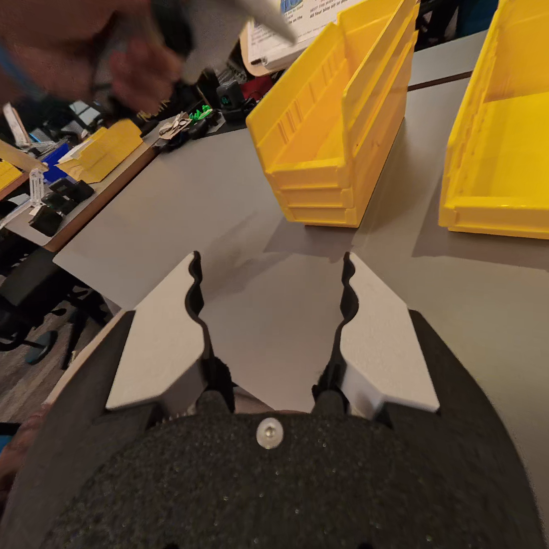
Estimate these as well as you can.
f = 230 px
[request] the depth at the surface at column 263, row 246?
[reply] 0.351 meters
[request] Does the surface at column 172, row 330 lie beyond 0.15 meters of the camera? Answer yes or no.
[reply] No
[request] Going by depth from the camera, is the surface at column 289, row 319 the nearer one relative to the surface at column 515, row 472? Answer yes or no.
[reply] No
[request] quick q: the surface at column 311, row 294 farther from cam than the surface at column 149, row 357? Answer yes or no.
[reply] Yes
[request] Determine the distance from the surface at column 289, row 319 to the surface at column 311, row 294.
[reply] 0.039 meters
